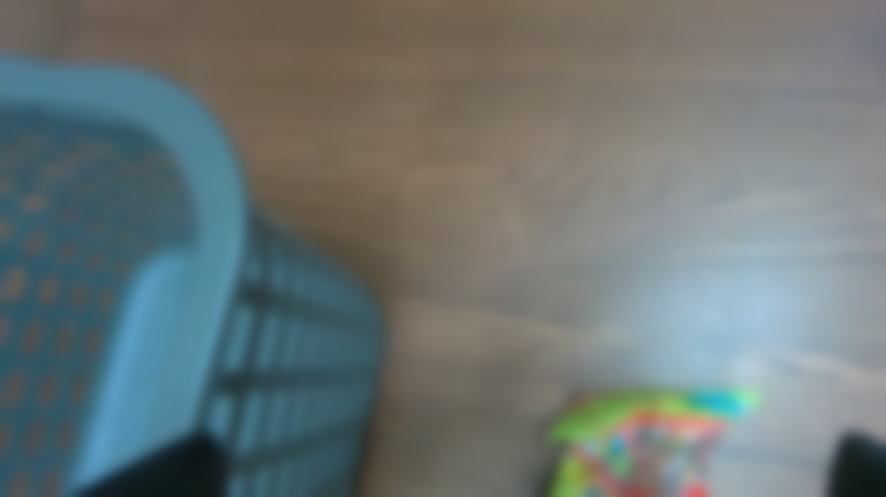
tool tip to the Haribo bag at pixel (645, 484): 0.321 m
